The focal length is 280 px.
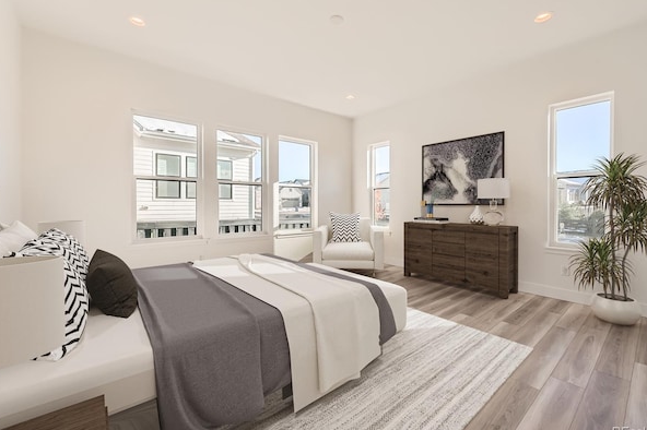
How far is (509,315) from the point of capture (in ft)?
8.86

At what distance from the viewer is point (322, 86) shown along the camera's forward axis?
13.2ft

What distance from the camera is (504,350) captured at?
2072 mm

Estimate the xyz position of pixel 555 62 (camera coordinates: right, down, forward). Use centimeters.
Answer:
(261, -172, 303)

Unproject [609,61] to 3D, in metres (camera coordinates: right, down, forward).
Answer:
(2.89, -1.56, 2.71)

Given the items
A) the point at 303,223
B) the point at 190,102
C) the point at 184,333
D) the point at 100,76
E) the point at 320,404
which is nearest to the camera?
the point at 184,333

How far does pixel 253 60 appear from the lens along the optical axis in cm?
332

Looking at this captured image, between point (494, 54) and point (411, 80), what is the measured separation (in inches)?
39.8

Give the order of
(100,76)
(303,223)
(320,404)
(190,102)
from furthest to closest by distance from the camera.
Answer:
(303,223)
(190,102)
(100,76)
(320,404)

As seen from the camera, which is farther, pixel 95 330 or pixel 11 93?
pixel 11 93

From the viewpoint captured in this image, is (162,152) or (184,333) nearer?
(184,333)

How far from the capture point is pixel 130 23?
270 centimetres

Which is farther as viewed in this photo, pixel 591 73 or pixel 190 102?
pixel 190 102

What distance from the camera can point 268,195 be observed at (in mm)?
4568

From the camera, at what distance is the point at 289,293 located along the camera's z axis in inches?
69.6

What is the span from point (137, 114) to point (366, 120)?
362cm

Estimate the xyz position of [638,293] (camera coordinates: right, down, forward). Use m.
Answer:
(3.04, 0.75, 2.63)

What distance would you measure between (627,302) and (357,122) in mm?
4486

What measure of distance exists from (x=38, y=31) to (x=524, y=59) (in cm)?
522

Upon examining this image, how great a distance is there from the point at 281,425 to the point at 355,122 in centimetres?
506

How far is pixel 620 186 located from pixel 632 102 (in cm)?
97

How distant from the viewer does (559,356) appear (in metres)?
1.99

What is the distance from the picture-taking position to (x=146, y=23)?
2.68 metres
